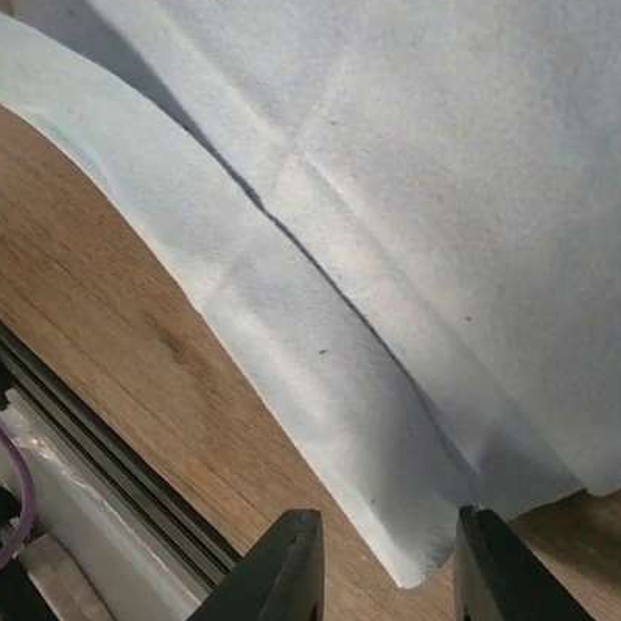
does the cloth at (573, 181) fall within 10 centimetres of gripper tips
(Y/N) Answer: Y.
